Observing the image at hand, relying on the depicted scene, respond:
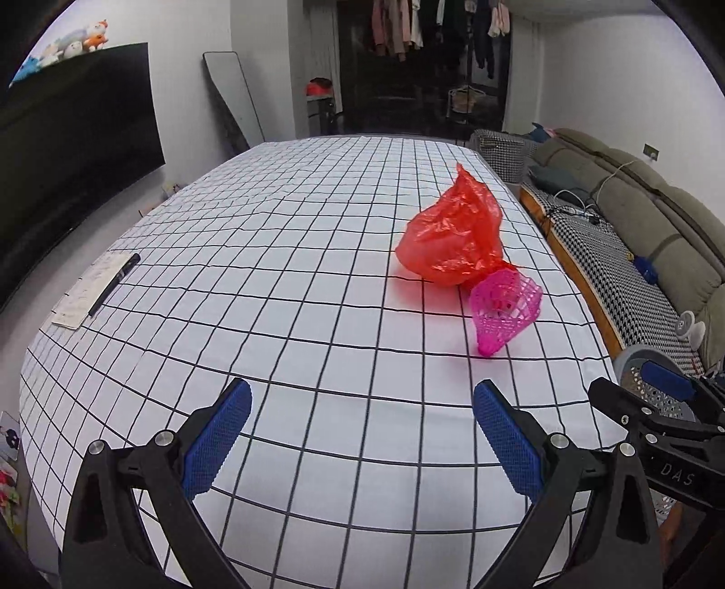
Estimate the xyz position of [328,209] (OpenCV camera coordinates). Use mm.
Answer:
(-54, -149, 422)

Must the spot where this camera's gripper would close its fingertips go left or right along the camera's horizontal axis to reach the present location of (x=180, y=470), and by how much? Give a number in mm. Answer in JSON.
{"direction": "left", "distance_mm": 50}

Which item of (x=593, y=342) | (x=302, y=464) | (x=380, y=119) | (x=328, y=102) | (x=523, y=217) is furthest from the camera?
(x=380, y=119)

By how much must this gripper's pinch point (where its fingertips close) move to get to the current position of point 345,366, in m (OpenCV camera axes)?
(-0.013, 0.015, 0.084)

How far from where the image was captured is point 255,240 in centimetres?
35.8

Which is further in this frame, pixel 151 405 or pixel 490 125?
pixel 490 125

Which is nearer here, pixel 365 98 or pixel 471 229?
pixel 471 229

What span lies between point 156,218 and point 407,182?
0.551m

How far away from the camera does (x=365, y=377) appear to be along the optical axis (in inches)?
8.14

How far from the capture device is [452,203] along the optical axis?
0.738 ft

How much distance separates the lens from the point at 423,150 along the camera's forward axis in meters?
0.740

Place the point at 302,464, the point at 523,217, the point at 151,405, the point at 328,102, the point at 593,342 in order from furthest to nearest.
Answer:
the point at 328,102 > the point at 523,217 > the point at 593,342 > the point at 151,405 > the point at 302,464

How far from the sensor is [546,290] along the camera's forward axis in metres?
0.277

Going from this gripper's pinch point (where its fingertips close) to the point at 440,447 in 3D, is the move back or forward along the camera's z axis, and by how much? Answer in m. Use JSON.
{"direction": "forward", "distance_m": 0.033}

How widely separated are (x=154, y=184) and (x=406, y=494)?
1811 mm

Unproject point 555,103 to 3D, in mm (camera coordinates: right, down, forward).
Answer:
(2280, -2370, 2030)

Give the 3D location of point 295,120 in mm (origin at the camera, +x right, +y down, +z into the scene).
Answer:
(-561, -1524, 1907)

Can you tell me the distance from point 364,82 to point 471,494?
3.887m

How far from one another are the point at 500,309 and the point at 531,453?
0.466 feet

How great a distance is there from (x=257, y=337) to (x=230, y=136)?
2306mm

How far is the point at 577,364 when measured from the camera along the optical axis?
0.654 feet

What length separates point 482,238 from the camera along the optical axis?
0.724 ft

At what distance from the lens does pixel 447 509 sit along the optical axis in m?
0.132

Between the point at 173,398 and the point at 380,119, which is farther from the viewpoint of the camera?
the point at 380,119

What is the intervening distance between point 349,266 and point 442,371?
15.9 cm

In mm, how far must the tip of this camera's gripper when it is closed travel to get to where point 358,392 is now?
74

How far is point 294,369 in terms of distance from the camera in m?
0.212
